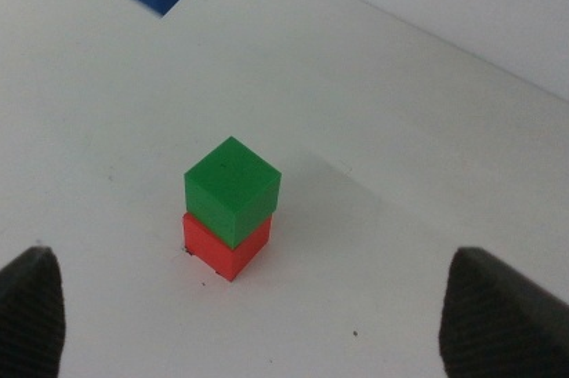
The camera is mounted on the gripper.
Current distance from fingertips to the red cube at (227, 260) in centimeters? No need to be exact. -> 36
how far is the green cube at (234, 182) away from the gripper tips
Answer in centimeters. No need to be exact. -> 31
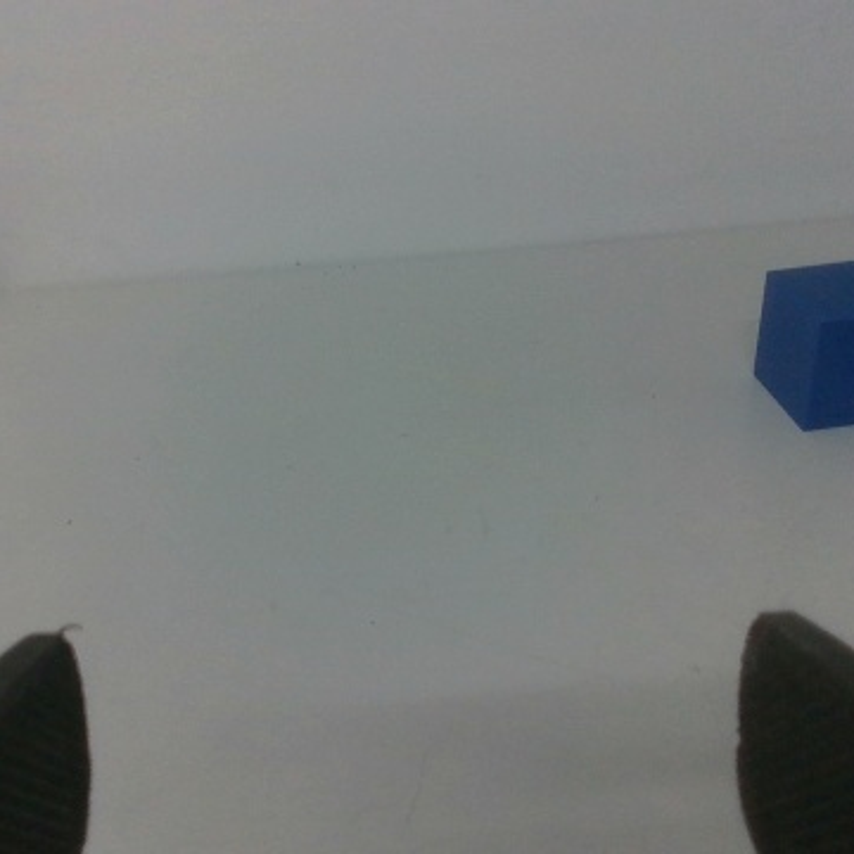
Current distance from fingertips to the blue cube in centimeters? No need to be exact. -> 34
